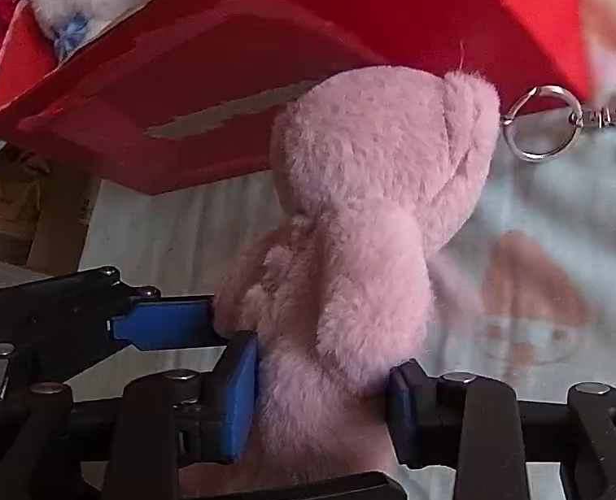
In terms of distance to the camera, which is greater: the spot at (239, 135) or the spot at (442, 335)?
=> spot at (239, 135)
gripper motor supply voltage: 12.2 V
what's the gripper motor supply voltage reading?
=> 12.2 V
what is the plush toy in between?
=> The pink plush toy is between the gripper's black fingers with blue pads.
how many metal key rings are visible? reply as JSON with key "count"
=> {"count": 1}
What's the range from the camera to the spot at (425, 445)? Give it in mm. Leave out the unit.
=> 99
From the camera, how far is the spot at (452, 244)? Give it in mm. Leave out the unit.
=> 229
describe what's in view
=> A pink plush toy is between black gripper fingers with blue pads, above a pale cloth with a faded cartoon print. Behind it is a red box-like container with something fluffy and white at the top left. A silver metal ring is at the upper right.
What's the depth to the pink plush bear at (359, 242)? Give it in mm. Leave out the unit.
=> 134
